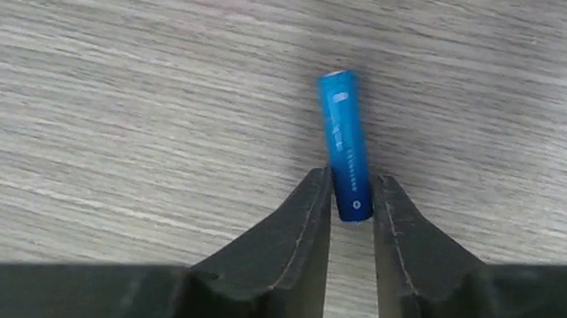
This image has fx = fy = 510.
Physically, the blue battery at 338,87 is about 41 mm in length.
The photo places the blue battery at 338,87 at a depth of 138 mm.
